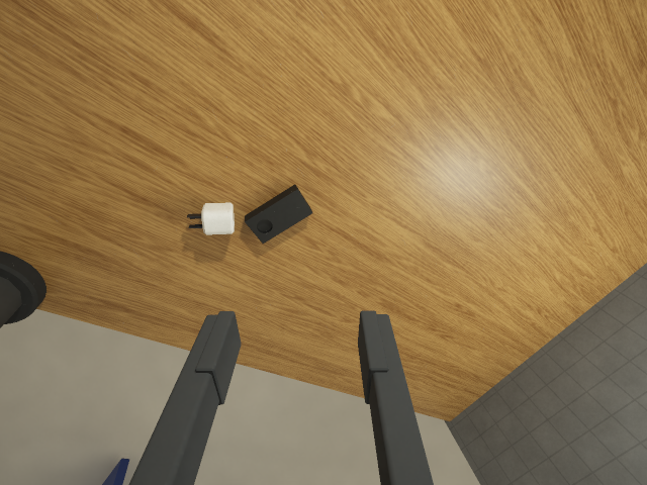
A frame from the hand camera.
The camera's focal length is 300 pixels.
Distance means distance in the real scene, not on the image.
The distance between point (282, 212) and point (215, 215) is 0.073 metres.
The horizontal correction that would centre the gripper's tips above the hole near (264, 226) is 0.070 metres.
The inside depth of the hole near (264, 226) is 0.005 metres.
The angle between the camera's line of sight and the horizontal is 57°.
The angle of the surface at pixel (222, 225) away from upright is 89°.
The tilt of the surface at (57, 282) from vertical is 90°.
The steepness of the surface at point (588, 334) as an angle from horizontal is 90°.
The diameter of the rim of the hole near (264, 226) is 0.018 metres.
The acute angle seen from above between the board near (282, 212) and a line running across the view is 29°.
